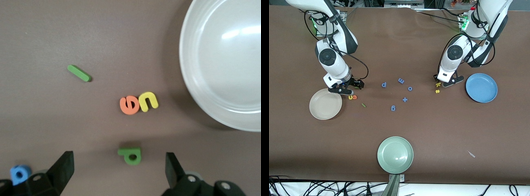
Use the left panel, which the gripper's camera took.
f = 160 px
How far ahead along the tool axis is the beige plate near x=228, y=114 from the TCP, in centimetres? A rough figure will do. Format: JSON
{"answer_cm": 4}
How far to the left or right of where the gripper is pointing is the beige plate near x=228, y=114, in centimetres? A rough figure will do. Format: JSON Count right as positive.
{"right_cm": 13}
